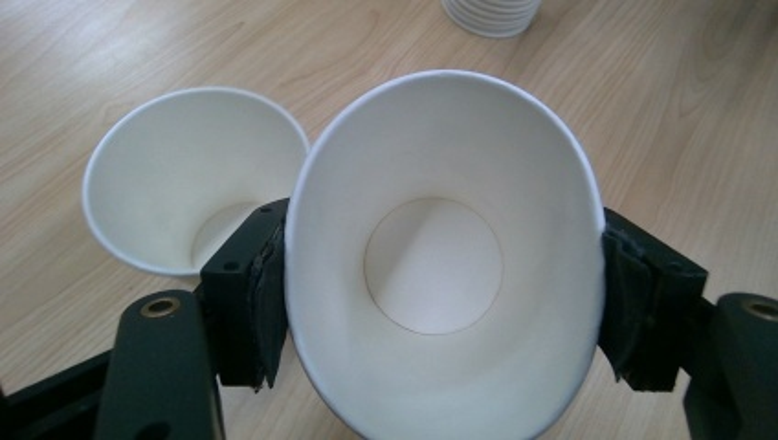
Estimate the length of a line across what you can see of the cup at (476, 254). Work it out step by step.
Physical size ≈ 6.9 cm
Endpoints: (287, 254), (600, 254)
Size in pixels = 600 - 287 = 313 px
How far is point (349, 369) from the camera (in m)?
0.09
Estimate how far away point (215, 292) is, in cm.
7.0
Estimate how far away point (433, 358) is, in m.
0.11
